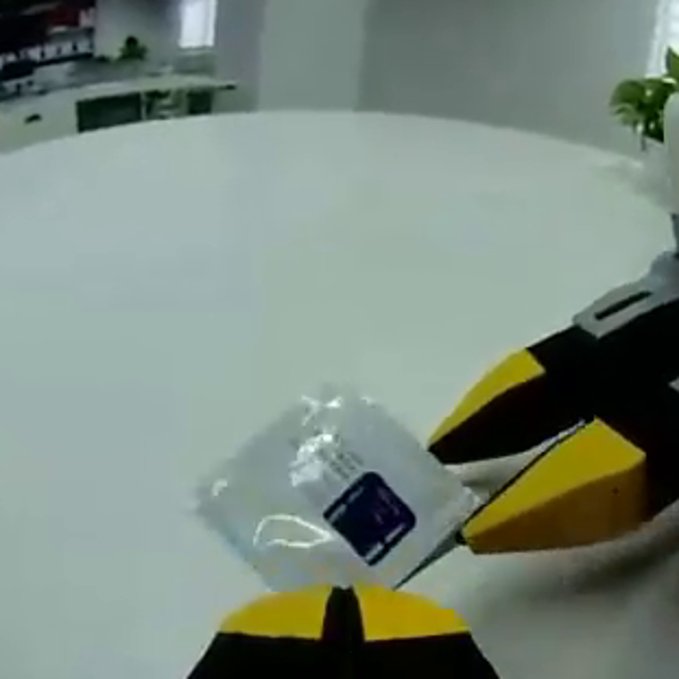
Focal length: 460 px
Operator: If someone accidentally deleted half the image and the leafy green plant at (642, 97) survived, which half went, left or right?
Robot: left
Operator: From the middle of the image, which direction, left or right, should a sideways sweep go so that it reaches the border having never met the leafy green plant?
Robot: left
